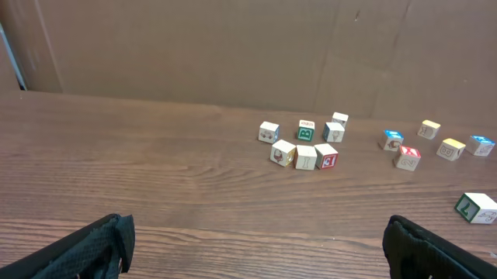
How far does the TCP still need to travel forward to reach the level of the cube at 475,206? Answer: 19.1 cm
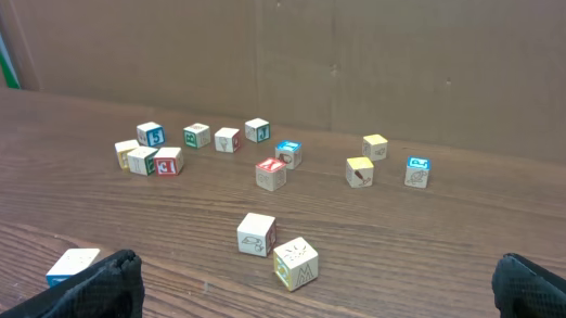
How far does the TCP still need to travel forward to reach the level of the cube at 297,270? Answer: 16.3 cm
